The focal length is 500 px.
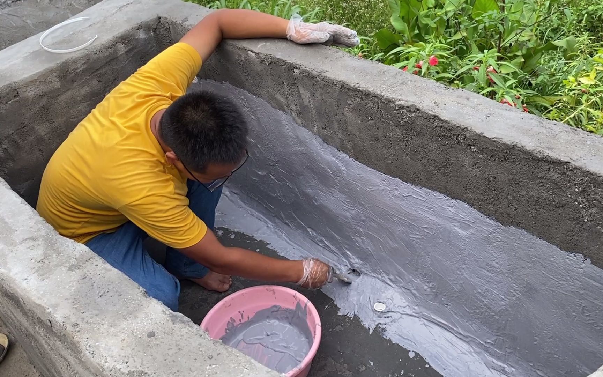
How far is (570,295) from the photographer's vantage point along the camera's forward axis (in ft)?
5.09

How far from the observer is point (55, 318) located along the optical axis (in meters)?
1.18

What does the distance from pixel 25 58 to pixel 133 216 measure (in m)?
0.99

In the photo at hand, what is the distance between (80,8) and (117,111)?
2.70 m

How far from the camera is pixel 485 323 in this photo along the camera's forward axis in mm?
1842

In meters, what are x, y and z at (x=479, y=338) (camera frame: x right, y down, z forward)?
(0.68, 0.57, 1.88)

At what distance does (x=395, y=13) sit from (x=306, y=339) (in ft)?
5.05

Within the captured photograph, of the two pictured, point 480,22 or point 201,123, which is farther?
point 480,22

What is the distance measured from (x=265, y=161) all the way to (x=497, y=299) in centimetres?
120

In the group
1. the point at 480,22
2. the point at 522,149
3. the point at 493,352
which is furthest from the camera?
the point at 480,22

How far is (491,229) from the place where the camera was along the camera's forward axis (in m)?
1.66

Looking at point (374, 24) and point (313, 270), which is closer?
point (313, 270)

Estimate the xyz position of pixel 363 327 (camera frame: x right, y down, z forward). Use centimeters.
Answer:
(26, 58, 208)

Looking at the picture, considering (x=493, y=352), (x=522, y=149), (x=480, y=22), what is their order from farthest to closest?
(x=480, y=22) → (x=493, y=352) → (x=522, y=149)

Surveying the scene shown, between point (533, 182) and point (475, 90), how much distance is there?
22.6 inches

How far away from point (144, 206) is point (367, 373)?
3.50ft

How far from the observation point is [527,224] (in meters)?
1.56

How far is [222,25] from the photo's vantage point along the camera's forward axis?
2020 mm

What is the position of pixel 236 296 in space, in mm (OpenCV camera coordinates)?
(-263, 435, 1993)

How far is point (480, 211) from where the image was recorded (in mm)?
1665

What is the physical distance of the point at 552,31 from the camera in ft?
7.53

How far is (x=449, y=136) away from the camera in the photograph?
157 cm

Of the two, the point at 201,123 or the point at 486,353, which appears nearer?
the point at 201,123
